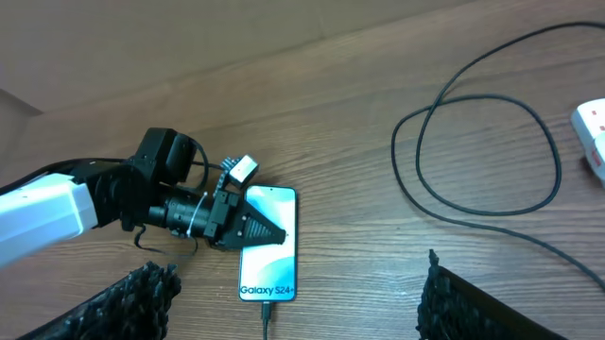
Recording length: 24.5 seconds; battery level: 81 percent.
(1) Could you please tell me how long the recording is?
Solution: The recording is 24.5 seconds long.
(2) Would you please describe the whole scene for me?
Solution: A brown wood-grain surface is seen from above, with a black and white robot arm reaching in from the left over a flat device labelled Galaxy S24+. A long black cable loops across the right side, near a white object at the right edge. Two dark gripper jaws are visible along the bottom of the photo.
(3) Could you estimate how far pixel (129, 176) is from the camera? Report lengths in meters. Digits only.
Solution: 0.348
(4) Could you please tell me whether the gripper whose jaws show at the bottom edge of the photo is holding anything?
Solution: No, its two dark jaws are spread apart and don't appear to be holding anything.
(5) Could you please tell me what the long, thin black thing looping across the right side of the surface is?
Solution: It is a black cable.
